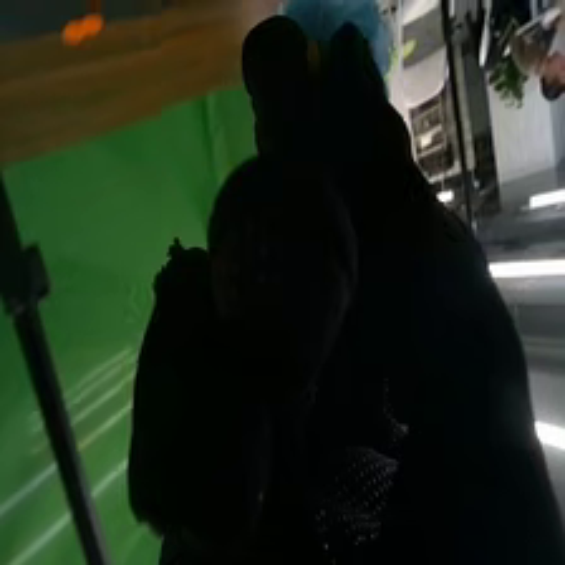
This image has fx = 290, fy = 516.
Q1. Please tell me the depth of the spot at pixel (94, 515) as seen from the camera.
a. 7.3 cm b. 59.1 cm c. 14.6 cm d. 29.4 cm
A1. d

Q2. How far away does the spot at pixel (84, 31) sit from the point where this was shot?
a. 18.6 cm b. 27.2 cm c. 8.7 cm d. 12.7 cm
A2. a

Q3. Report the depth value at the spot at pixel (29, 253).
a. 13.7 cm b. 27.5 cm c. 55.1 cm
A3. b

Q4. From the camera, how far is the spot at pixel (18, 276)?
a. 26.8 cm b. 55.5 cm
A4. a

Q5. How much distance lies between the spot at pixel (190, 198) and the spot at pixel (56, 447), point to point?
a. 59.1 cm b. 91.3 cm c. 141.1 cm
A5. b

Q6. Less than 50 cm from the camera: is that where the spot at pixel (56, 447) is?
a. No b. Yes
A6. b

